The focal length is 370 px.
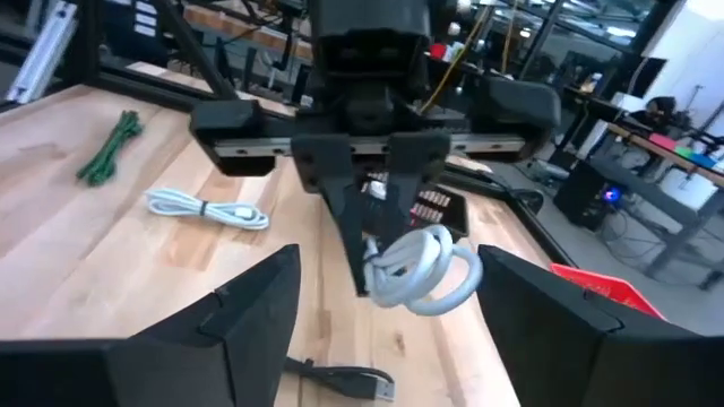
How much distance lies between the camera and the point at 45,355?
3.3cm

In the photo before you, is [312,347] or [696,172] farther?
[696,172]

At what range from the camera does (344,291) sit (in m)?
0.35

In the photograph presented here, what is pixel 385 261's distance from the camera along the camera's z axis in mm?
124

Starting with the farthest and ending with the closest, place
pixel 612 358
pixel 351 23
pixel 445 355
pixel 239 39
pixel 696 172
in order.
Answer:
1. pixel 696 172
2. pixel 239 39
3. pixel 445 355
4. pixel 351 23
5. pixel 612 358

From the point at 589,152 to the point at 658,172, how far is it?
1.913 feet

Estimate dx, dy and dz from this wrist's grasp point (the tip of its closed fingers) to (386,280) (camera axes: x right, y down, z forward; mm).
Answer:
(-2, 7, 10)

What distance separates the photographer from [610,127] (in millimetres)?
3434

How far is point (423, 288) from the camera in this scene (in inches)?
4.39

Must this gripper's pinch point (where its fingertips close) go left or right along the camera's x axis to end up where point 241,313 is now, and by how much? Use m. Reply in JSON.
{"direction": "left", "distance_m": 0.032}

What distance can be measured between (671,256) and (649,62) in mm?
1819

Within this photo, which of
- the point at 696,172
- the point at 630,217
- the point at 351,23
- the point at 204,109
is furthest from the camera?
the point at 630,217

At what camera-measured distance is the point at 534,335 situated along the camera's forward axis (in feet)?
0.26

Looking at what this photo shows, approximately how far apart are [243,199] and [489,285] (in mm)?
364

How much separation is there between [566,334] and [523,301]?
0.01m

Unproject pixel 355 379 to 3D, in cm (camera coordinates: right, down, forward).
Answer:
(-0.3, 12.2, 25.2)

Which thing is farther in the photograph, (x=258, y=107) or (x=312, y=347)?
(x=312, y=347)

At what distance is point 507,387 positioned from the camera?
12.17 inches

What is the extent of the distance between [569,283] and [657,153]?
3.81 meters

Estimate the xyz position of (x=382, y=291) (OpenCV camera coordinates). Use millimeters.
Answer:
(7, 29, 118)

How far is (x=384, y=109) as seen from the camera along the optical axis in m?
0.16

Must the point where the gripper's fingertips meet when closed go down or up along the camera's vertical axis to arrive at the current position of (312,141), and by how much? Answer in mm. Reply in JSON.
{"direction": "up", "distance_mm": 43}

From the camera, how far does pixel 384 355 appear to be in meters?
0.30

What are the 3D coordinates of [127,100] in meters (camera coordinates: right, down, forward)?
(-0.343, -0.149, 0.537)

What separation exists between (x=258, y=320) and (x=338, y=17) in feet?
0.38

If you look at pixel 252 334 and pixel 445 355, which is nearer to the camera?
pixel 252 334

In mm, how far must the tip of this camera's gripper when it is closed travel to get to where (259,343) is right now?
49
